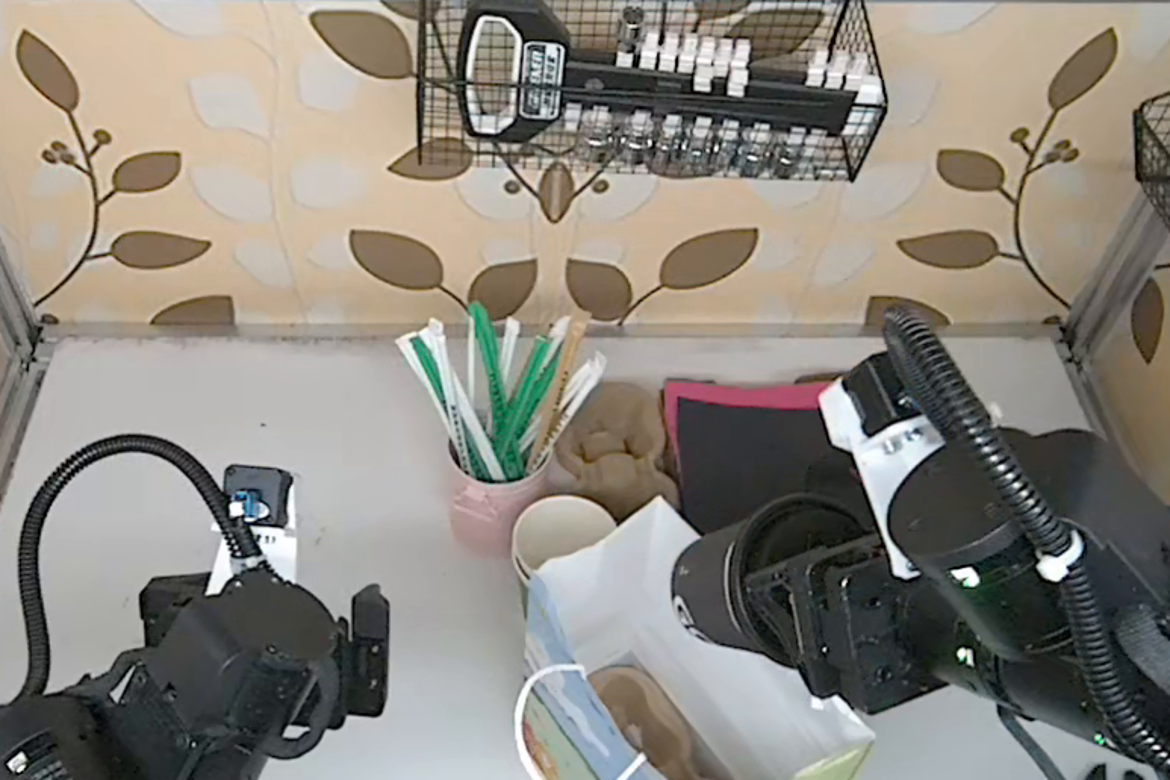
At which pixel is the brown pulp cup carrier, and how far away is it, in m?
(654, 723), 0.906 m
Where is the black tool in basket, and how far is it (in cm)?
(516, 73), 85.7 cm
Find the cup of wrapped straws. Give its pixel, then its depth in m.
(498, 399), 0.991 m
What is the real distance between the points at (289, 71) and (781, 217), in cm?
51.6
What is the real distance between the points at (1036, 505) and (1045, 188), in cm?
89.7
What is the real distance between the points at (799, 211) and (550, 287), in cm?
27.1
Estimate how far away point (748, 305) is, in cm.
123.5
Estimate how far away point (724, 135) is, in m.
0.89
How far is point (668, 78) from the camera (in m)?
0.84
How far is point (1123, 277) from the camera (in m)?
1.18
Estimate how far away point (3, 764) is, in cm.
45.4
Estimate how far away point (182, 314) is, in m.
1.27
